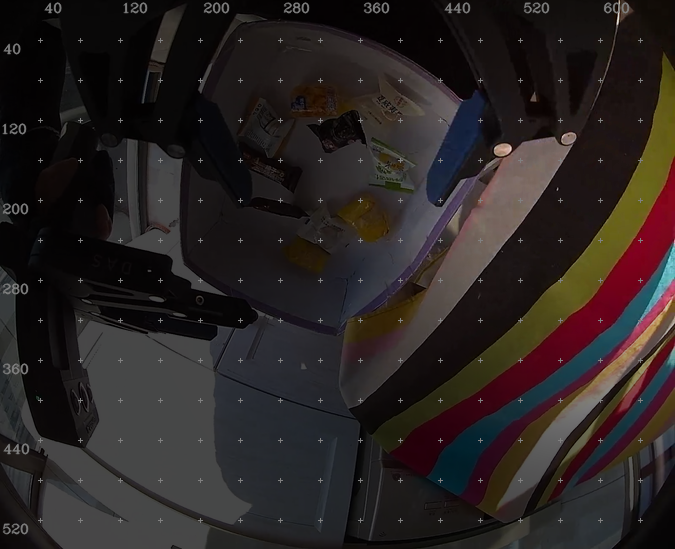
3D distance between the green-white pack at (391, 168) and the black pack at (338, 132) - 0.07 m
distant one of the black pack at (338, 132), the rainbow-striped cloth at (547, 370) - the black pack
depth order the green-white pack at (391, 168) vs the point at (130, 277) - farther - the green-white pack at (391, 168)
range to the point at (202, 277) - 0.32 m
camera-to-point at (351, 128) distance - 0.27 m
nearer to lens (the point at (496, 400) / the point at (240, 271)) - the point at (496, 400)
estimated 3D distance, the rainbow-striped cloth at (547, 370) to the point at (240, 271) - 0.38 m
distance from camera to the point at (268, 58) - 0.22 m
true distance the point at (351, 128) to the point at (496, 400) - 0.33 m
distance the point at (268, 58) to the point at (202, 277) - 0.29 m
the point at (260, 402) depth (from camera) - 0.36 m
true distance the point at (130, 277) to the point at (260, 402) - 0.35 m
